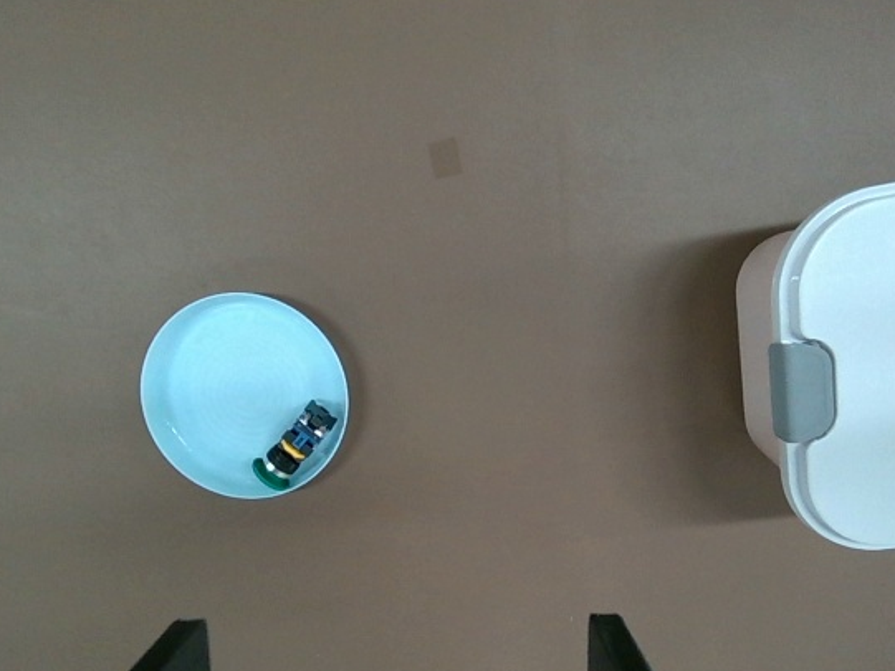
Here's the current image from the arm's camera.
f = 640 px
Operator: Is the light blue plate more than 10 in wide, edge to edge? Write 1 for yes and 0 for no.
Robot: 0
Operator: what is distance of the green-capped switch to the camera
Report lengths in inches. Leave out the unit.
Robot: 22
